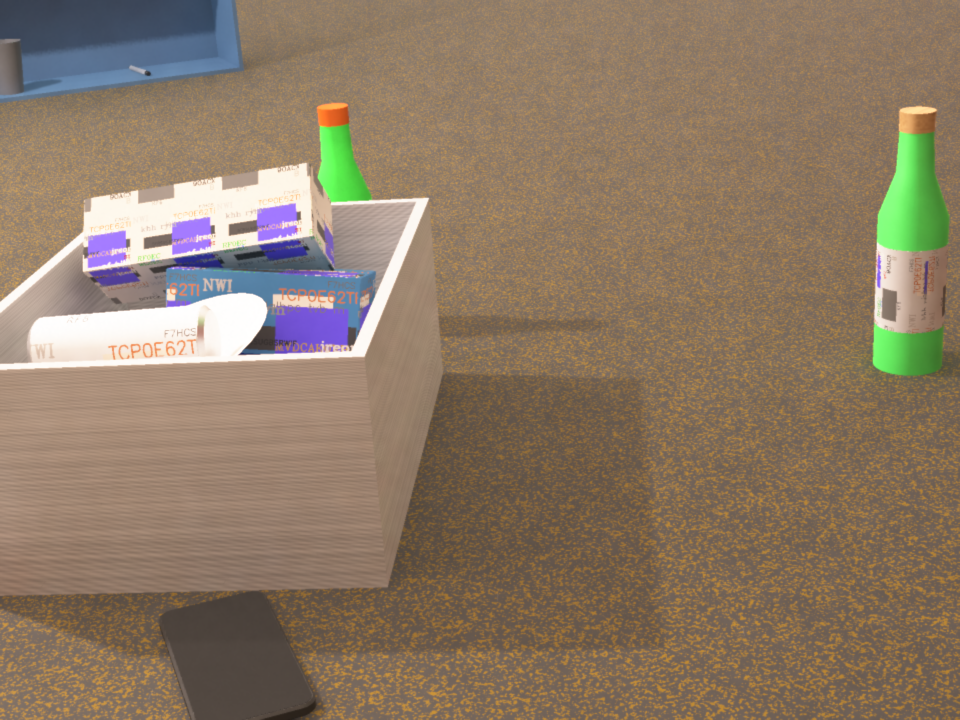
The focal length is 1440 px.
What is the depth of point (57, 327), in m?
1.06
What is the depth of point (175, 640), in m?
0.93
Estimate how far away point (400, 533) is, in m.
1.06
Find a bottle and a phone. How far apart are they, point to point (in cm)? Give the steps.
Bottle: pixel (912, 255), depth ≈ 124.2 cm
Phone: pixel (235, 661), depth ≈ 89.9 cm
Offset across the image ≈ 59.4 cm
Depth offset = 124.2 - 89.9 = 34.3 cm
Total distance = √(offset across the image² + depth offset²) = √(59.4² + 34.3²) = 68.6 cm
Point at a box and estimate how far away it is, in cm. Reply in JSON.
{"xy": [291, 303], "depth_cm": 117.9}
